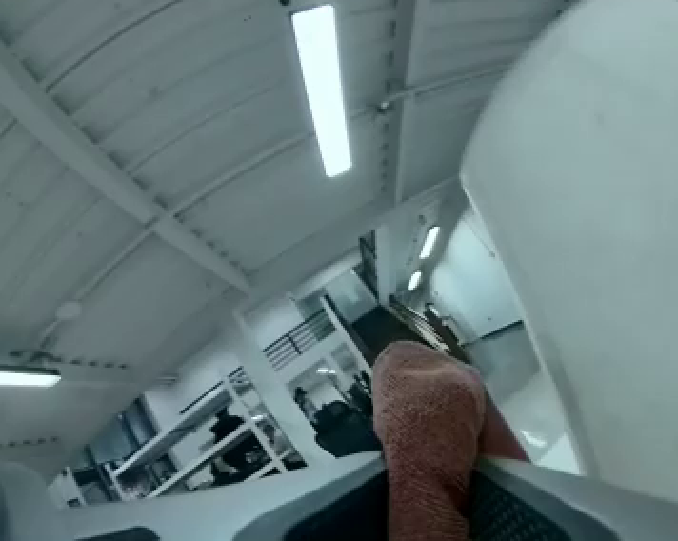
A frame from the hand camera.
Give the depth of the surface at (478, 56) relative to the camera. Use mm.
2256 mm
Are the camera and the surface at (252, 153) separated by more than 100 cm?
yes
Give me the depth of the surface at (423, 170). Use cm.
355.2 cm
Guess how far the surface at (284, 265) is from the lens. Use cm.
353.8 cm
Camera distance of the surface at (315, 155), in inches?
101.2 in
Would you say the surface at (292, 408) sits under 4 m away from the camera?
yes
